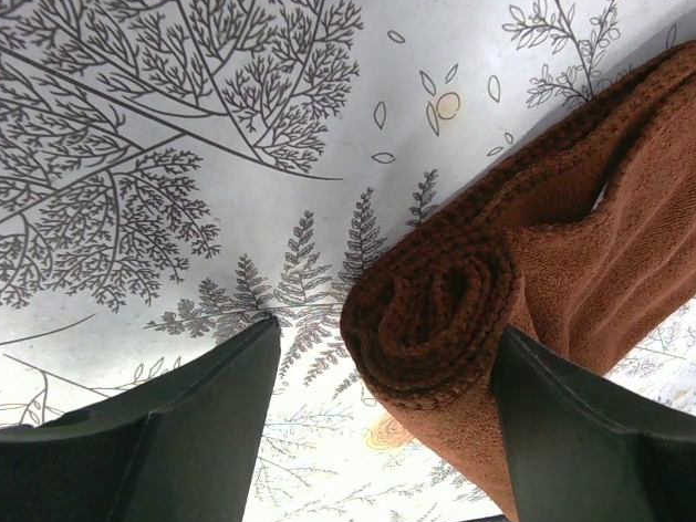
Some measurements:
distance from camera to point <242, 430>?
116 mm
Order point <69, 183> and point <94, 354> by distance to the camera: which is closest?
Point <69, 183>
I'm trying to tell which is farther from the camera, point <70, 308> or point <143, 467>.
Point <70, 308>
